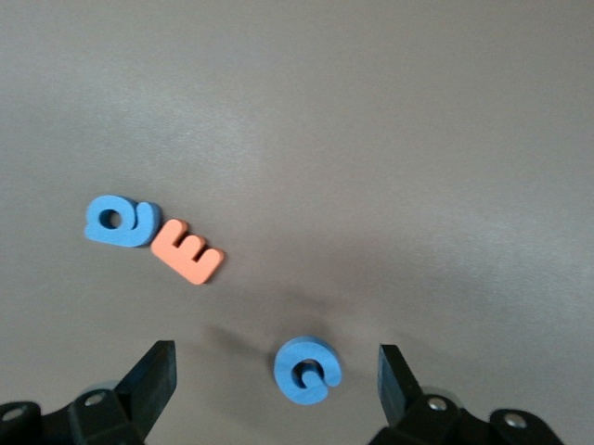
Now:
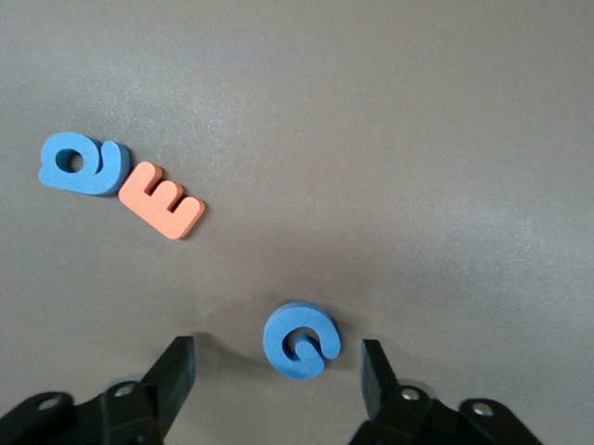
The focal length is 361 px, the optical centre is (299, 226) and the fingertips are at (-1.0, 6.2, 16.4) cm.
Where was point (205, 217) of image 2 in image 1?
[224, 264]
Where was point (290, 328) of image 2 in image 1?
[298, 360]
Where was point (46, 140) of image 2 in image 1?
[91, 202]
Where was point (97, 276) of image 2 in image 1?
[131, 315]
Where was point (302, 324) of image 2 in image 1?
[308, 356]
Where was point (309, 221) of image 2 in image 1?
[318, 256]
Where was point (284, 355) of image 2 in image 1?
[292, 383]
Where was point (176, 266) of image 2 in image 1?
[199, 306]
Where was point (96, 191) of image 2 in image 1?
[132, 244]
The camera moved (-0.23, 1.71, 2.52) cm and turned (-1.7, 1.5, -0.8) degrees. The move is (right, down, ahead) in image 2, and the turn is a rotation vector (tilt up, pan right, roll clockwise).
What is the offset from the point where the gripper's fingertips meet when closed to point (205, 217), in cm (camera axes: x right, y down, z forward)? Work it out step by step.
Same point in image 1: (224, 264)
Lens distortion: small
Corrected for the turn = (224, 264) rotated by (1.7, -1.5, 0.8) degrees = (214, 252)
Disparity in y = 252 - 217 = 35 px
Pixels from centre = 252 - 226 = 26 px
Depth = (focal length * move down - pixels from centre * move ahead) / disparity = (361 * 1.71 - 26 * 2.52) / 35 = (617.31 - 65.52) / 35 = 551.79 / 35 = 15.8 cm
Right of the camera = (x - centre x) * depth / focal length = (205 - 299) * 15.8 / 361 = -4.1 cm
Down from the camera = (y - centre y) * depth / focal length = (217 - 226) * 15.8 / 361 = -0.4 cm
Offset = (right, down, depth) - fingertips = (-4.1, -0.4, 15.8) - (-1.0, 6.2, 16.4) = (-3.1, -6.6, -0.6) cm
Between the fingers? no
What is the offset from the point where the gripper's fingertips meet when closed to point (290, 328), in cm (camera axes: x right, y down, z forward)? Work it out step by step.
Same point in image 1: (298, 360)
Lens distortion: small
Corrected for the turn = (298, 360) rotated by (1.7, -1.5, 0.8) degrees = (287, 348)
Disparity in y = 348 - 328 = 20 px
Pixels from centre = 348 - 226 = 122 px
Depth = (focal length * move down - pixels from centre * move ahead) / disparity = (361 * 1.71 - 122 * 2.52) / 20 = (617.31 - 307.44) / 20 = 309.87 / 20 = 15.5 cm
Right of the camera = (x - centre x) * depth / focal length = (290 - 299) * 15.5 / 361 = -0.4 cm
Down from the camera = (y - centre y) * depth / focal length = (328 - 226) * 15.5 / 361 = 4.4 cm
Offset = (right, down, depth) - fingertips = (-0.4, 4.4, 15.5) - (-1.0, 6.2, 16.4) = (0.6, -1.8, -0.9) cm
Between the fingers? no
